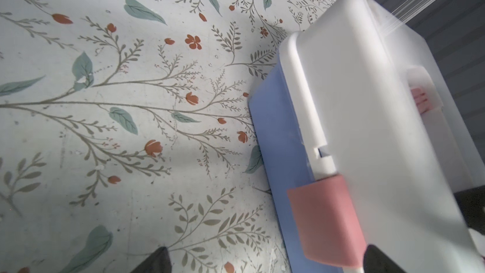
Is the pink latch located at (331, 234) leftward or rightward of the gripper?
right
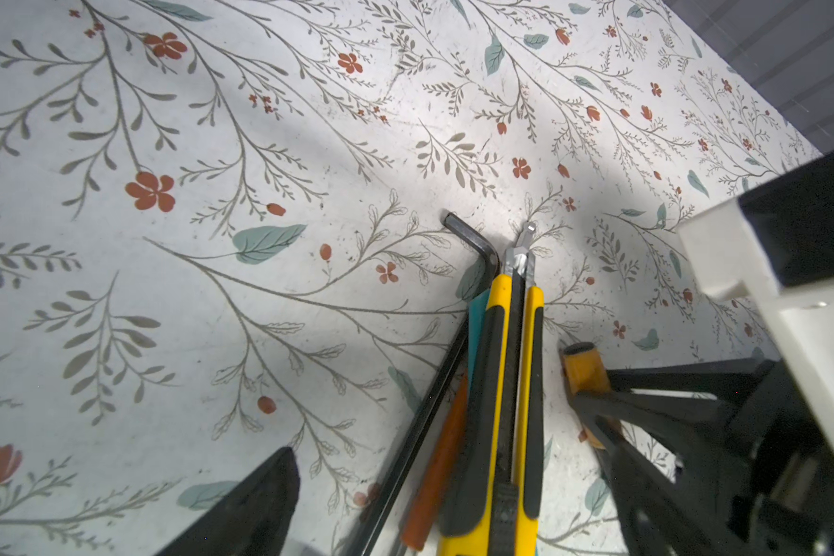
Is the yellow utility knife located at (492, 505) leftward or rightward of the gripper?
right
